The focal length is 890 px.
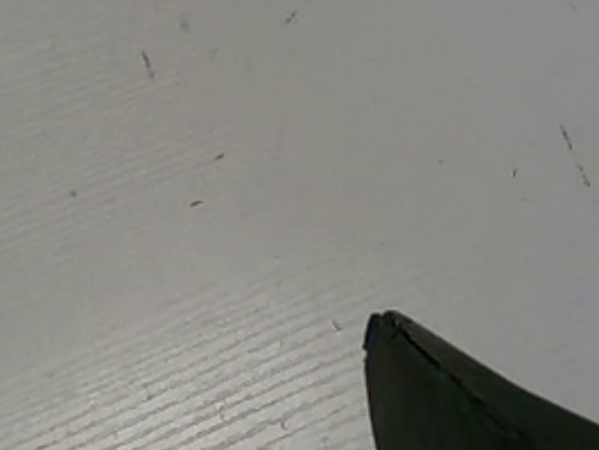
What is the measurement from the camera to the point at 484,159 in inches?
13.72

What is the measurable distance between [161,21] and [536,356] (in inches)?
8.03

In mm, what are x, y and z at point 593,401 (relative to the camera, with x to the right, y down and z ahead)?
(97, 59, 313)

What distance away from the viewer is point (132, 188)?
35.2 cm

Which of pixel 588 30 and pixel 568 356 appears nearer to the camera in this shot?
pixel 568 356

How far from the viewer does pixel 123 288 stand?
1.105ft

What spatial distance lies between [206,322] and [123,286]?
0.119ft

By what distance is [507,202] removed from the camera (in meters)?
0.341

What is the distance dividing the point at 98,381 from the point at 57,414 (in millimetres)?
20

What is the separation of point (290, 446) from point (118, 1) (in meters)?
0.208

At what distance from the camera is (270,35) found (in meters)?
0.376

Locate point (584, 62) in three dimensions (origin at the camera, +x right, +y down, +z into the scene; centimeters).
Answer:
(10.8, -6.3, 36.2)

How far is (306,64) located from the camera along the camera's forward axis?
369 mm

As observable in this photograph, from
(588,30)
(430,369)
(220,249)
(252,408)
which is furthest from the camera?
(588,30)

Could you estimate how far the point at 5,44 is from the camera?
384 millimetres

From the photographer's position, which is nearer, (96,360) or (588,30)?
(96,360)

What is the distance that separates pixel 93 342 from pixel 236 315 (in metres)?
0.055

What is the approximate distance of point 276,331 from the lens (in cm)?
32.7

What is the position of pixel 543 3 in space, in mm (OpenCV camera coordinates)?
(96, -89, 373)

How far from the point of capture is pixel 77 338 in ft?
1.083

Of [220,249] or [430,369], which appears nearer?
[430,369]

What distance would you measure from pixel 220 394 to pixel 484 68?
0.164 metres

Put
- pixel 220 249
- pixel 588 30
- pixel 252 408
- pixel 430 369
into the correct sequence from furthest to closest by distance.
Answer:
pixel 588 30, pixel 220 249, pixel 252 408, pixel 430 369
